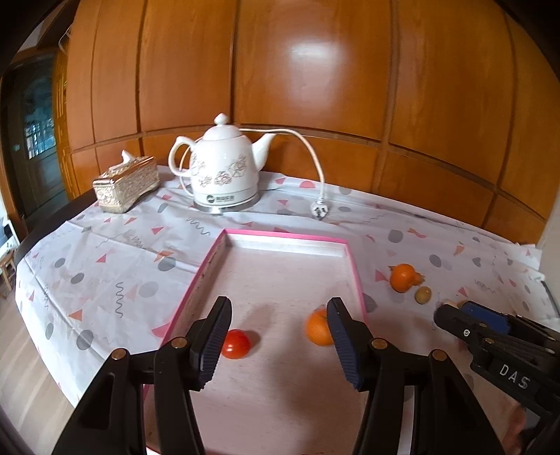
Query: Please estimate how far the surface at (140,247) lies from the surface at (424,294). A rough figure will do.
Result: 453mm
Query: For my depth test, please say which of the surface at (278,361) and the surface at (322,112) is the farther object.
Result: The surface at (322,112)
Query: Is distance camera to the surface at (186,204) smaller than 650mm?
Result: Yes
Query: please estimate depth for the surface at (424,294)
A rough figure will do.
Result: 241mm
